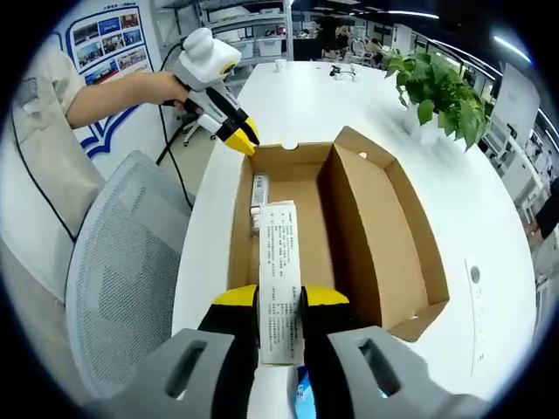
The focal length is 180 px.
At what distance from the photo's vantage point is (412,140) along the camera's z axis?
0.451 meters

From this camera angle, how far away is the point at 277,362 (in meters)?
0.082

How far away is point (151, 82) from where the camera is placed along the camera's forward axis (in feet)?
0.552

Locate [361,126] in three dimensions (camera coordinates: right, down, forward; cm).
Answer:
(25.0, -24.7, 48.9)

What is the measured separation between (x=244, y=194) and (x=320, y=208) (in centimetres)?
13.8

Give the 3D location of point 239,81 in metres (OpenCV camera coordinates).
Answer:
(-0.518, -1.602, 1.930)

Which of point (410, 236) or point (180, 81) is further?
point (410, 236)

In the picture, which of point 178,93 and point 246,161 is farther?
point 246,161

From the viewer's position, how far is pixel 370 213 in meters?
0.225

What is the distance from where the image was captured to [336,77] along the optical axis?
79.4 cm

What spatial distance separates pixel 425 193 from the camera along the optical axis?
33.0 centimetres

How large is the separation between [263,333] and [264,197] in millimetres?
237

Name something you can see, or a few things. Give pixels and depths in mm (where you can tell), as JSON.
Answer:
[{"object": "grey mesh chair", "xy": [122, 262]}, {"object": "open brown shoe box", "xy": [367, 227], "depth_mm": 204}, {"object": "white printed carton", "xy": [279, 279], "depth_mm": 112}, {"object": "white tube", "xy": [259, 194], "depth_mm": 315}, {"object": "potted plant", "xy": [441, 96]}]

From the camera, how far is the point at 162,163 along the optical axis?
5.491 ft

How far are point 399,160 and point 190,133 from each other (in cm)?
205.6

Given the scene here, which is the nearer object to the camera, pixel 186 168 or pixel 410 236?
pixel 410 236

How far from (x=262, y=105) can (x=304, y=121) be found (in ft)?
0.677

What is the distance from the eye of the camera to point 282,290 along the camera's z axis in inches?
4.27
